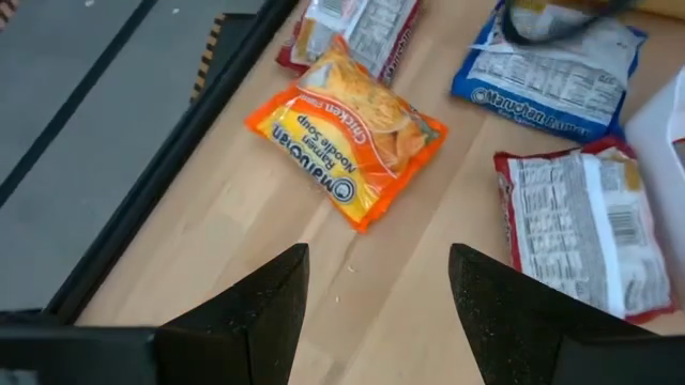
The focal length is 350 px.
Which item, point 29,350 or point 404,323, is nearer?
point 29,350

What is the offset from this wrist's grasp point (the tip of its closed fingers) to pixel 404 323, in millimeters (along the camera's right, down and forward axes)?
(40, 89, 184)

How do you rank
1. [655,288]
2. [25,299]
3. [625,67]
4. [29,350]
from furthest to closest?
[25,299]
[625,67]
[655,288]
[29,350]

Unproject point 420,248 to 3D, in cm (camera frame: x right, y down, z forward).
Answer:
(6.6, 4.6, 30.7)

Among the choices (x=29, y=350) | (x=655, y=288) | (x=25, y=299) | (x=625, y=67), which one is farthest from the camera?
(x=25, y=299)

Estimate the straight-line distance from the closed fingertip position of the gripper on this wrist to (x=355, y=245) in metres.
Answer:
0.206

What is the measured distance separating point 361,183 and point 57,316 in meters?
0.308

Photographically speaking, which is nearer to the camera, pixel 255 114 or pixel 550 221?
pixel 550 221

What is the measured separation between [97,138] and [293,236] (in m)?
1.471

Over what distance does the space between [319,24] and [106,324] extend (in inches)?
13.88

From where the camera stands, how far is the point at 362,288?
1.000ft

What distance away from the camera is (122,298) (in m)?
0.328

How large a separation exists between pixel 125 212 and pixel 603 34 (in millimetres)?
468

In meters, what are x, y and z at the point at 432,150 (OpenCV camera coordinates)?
(0.076, -0.040, 0.303)

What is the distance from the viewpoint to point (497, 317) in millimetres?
78

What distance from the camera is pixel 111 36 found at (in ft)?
5.003

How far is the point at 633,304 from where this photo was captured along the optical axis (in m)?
0.248

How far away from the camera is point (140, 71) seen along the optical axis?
1.457m

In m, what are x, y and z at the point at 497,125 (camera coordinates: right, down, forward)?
(0.143, -0.067, 0.325)

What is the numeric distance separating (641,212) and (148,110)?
157.9cm

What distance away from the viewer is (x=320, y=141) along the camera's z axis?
0.298 metres

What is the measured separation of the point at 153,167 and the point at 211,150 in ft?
0.192

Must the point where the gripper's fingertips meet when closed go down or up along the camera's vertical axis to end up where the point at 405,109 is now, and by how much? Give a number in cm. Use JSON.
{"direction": "up", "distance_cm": 9.4}

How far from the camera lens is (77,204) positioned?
1.337 meters

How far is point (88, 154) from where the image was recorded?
138.8 centimetres

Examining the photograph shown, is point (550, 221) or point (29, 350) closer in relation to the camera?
point (29, 350)

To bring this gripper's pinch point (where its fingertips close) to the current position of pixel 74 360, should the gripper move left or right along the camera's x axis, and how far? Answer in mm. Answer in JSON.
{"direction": "left", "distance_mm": 39}
